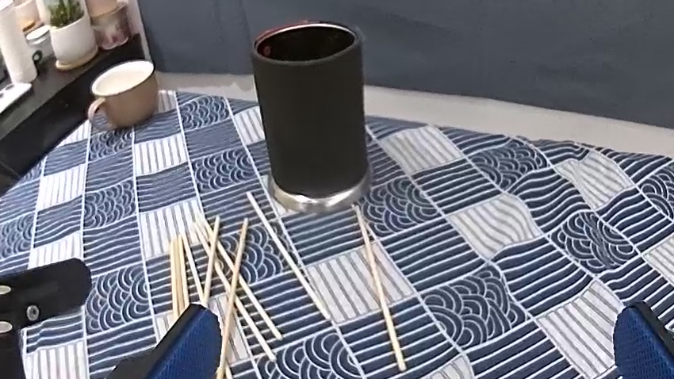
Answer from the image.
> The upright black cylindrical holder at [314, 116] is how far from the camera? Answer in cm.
43.8 centimetres.
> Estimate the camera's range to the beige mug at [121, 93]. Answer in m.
0.580 metres.
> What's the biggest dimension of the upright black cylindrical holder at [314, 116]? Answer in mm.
197 millimetres.
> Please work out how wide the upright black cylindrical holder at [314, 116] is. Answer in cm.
9.9 centimetres.
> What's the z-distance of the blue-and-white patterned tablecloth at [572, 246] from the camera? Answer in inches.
17.7 inches.
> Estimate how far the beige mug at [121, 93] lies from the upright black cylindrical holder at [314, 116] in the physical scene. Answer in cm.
34.4 centimetres.
